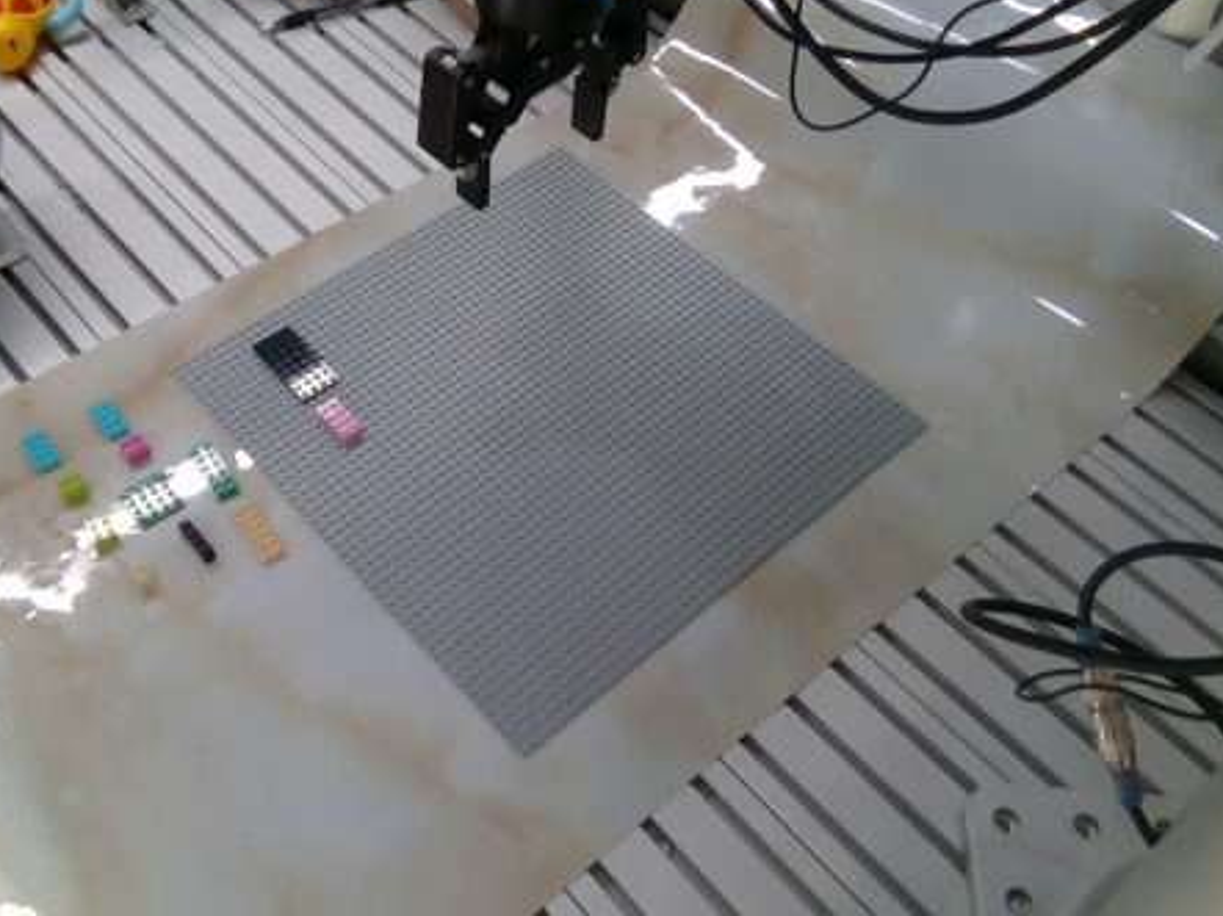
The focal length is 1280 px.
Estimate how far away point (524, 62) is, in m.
0.664
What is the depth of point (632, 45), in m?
0.720
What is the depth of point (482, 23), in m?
0.648
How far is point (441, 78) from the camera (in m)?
0.645
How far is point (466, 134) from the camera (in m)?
0.681
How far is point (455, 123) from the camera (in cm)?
65.6
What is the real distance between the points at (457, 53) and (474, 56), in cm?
1.0
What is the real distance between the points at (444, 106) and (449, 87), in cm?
1.3
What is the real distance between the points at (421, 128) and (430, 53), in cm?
4.5
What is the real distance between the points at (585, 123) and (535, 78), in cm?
9.5
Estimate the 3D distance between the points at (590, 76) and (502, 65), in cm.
9.6
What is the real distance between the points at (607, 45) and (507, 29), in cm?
10.9
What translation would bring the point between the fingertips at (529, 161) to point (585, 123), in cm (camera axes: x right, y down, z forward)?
3.3, -2.6, 1.3
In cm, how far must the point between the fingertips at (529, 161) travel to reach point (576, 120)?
4.4
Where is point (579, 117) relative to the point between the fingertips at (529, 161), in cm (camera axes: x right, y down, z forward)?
3.0, -2.9, 1.5
